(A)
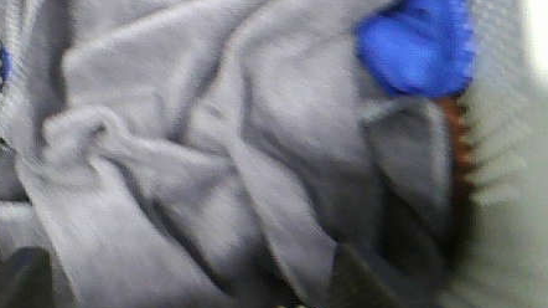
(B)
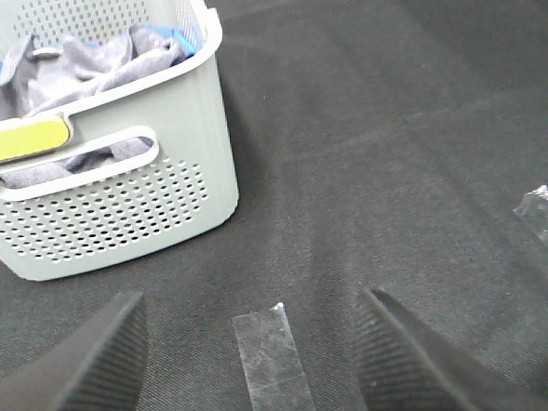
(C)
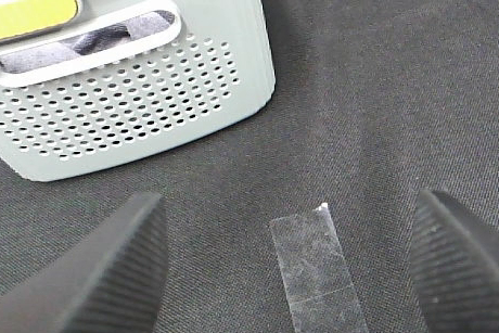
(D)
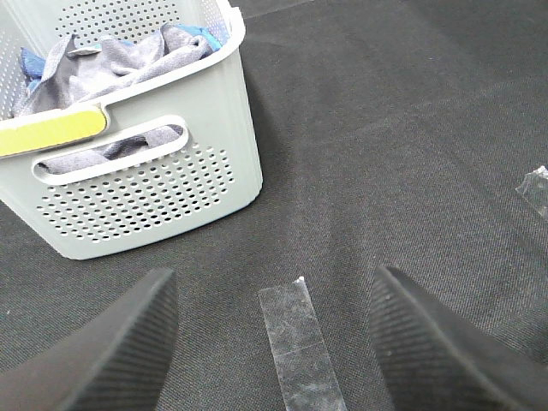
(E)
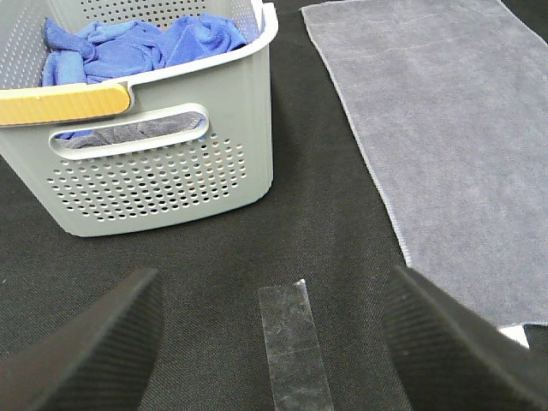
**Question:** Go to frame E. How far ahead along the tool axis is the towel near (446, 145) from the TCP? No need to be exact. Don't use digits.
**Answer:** fifteen inches

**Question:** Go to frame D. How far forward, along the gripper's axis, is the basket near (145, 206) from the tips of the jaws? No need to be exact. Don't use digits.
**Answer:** ten inches

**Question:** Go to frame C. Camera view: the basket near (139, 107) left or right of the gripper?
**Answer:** left

